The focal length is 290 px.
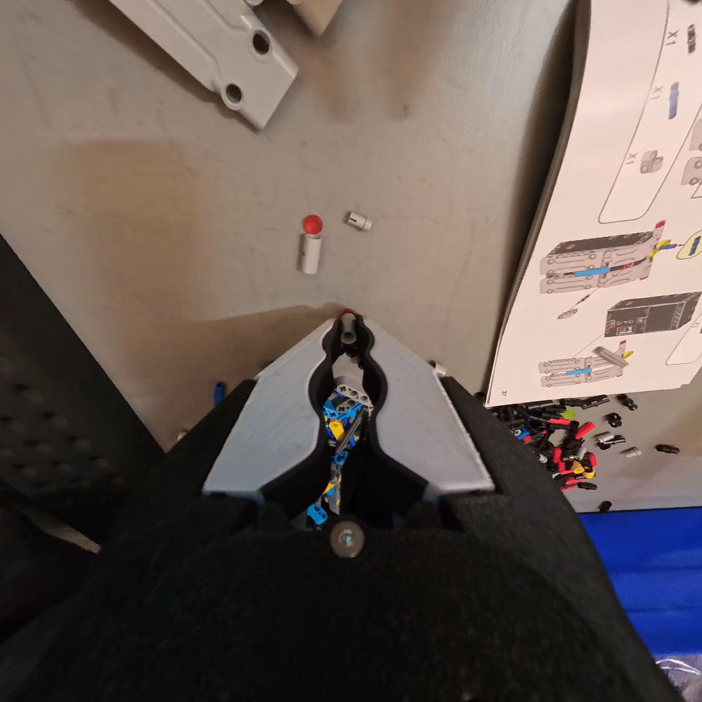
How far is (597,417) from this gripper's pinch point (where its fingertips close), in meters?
0.20

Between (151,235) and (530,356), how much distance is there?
0.21m

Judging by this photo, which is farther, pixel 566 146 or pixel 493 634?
pixel 566 146

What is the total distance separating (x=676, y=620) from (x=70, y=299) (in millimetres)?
457

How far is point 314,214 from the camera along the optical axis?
0.420 feet

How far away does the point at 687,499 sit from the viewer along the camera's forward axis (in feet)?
0.95

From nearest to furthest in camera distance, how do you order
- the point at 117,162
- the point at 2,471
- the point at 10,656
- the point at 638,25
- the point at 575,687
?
the point at 575,687, the point at 638,25, the point at 117,162, the point at 10,656, the point at 2,471

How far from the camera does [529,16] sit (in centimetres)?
9.4

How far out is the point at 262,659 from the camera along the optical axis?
0.129ft

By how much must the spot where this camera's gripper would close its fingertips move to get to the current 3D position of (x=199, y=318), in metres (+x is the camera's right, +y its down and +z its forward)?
(-0.080, -0.002, 0.004)

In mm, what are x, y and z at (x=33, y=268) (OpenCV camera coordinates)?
(-149, -39, 139)

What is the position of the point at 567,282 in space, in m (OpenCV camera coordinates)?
(0.104, -0.033, 0.141)

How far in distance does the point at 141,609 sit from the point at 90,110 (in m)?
0.15

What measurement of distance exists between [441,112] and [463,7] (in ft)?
0.08

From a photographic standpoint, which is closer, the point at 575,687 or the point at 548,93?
the point at 575,687

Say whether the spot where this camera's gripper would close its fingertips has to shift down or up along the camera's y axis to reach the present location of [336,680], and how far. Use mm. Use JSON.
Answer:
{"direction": "down", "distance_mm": 57}

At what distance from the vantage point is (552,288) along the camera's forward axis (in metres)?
0.14

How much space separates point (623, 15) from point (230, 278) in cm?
16.5

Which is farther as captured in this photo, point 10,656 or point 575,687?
point 10,656

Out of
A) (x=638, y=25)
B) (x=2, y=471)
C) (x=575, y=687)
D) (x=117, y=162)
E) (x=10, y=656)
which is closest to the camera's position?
(x=575, y=687)

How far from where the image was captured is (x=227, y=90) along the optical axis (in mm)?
98

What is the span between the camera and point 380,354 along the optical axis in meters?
0.10

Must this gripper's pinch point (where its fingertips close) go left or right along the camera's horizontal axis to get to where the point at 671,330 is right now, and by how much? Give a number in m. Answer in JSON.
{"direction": "right", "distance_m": 0.178}

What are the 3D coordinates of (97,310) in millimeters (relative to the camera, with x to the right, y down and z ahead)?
(-131, -21, 152)

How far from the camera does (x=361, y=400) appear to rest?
0.19 metres

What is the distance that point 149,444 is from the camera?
21.1 cm

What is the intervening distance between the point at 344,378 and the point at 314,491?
11.0 cm
